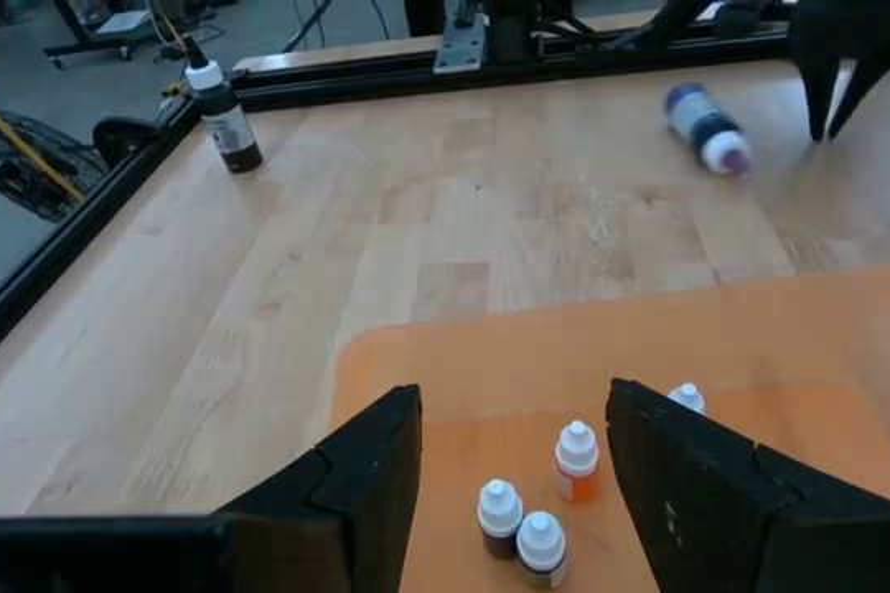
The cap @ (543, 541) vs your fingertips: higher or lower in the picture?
lower
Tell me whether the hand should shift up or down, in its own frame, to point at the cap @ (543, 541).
down
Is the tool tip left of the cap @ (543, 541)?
yes
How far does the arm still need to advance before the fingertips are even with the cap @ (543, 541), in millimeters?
roughly 55 millimeters
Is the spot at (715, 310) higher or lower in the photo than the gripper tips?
higher
